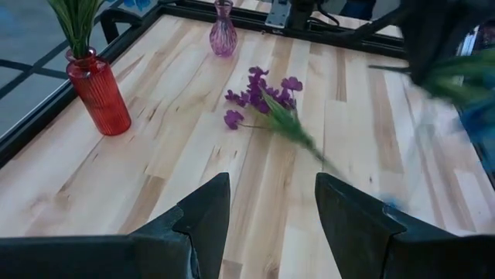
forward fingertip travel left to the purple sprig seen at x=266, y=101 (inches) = 12.9
